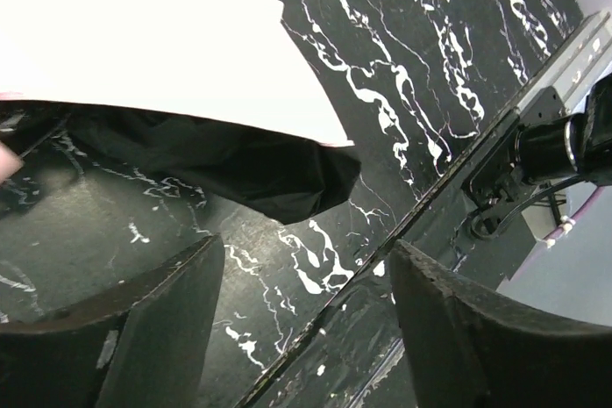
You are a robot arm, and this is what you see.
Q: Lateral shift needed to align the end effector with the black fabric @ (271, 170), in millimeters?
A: 17 millimeters left.
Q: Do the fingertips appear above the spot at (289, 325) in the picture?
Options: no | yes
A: yes
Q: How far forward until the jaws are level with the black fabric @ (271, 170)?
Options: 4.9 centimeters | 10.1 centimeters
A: 4.9 centimeters
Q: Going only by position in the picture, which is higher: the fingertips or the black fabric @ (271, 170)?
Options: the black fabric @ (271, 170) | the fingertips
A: the black fabric @ (271, 170)
